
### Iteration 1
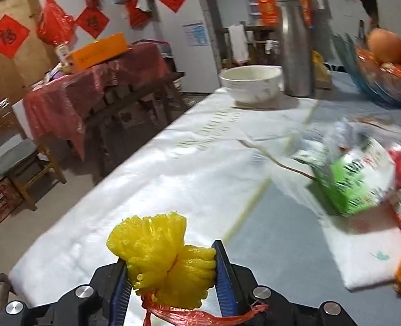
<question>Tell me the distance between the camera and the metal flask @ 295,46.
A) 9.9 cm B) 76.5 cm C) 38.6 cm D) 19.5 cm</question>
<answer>C</answer>
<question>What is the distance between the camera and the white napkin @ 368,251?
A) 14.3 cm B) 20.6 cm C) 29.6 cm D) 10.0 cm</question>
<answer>A</answer>
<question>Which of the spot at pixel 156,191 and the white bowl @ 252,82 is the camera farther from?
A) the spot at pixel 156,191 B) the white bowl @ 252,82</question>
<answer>B</answer>
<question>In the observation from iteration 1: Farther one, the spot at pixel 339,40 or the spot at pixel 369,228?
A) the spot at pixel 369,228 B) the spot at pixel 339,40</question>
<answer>B</answer>

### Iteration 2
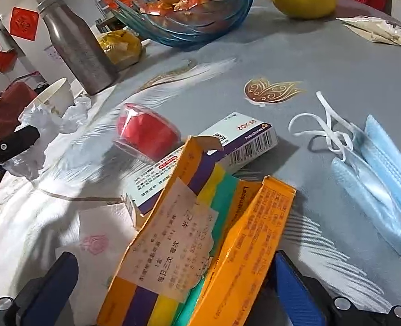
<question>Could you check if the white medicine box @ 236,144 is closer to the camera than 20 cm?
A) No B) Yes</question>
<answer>B</answer>
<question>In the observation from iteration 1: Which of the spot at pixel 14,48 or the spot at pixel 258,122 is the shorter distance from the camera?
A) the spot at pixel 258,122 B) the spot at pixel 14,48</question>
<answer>A</answer>
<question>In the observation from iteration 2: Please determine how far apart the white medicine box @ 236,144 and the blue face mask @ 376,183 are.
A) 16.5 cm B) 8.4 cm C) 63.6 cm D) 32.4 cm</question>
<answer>B</answer>
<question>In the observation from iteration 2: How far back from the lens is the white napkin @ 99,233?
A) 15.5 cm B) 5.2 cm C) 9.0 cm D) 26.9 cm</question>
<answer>A</answer>
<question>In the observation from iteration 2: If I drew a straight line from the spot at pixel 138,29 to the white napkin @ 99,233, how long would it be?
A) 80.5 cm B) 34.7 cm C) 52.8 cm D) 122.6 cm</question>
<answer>B</answer>
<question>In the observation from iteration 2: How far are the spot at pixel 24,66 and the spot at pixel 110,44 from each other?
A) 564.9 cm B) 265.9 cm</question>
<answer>B</answer>
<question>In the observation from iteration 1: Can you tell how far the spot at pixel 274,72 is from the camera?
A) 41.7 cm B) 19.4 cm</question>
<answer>A</answer>
